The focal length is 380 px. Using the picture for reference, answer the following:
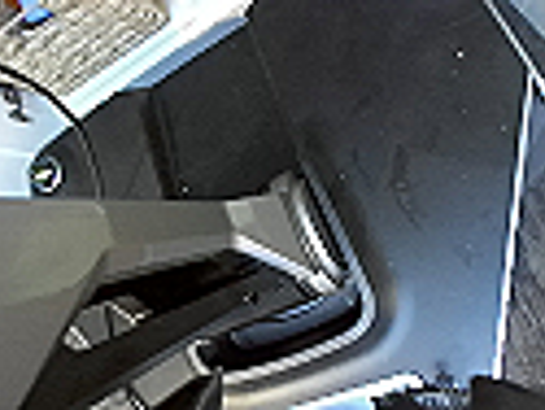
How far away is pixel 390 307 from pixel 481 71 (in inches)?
9.85

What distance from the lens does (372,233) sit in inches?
15.36

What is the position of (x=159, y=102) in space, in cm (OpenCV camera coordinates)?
(-16.8, -15.2, 57.1)

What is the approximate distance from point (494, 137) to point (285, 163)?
224 mm

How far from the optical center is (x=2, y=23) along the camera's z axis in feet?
2.34

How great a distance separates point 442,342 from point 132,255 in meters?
0.31

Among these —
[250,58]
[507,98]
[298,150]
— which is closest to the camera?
[507,98]

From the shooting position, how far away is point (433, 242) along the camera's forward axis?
368mm

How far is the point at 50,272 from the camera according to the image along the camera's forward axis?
12.5 centimetres

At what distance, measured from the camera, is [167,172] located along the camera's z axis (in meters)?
0.52

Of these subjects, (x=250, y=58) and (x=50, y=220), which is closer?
(x=50, y=220)

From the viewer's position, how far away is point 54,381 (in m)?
0.12

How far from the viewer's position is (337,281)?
359 mm

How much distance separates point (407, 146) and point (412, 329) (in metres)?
0.18

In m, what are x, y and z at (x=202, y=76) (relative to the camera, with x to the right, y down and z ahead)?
(-0.100, -0.185, 0.551)

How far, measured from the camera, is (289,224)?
320mm

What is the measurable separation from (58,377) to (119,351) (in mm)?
27

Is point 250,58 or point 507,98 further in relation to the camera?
point 250,58

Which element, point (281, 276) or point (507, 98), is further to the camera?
point (507, 98)

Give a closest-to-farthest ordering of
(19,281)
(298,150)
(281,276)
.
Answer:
(19,281), (281,276), (298,150)

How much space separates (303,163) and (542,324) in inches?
20.84

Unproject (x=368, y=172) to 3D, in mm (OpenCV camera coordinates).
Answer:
(102, -35, 400)

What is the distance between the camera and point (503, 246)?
1.134 ft
